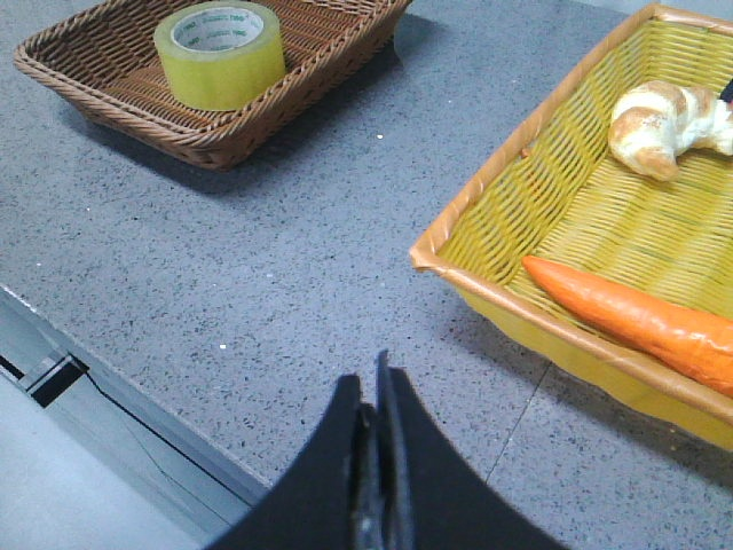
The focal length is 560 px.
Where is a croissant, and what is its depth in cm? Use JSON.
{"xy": [663, 116], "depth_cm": 41.9}
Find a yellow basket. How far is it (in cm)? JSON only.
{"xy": [481, 218], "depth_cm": 34.5}
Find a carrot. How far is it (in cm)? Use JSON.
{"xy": [631, 314], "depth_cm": 31.5}
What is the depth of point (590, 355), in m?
0.271
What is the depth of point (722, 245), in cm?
39.3
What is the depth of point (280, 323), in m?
0.371
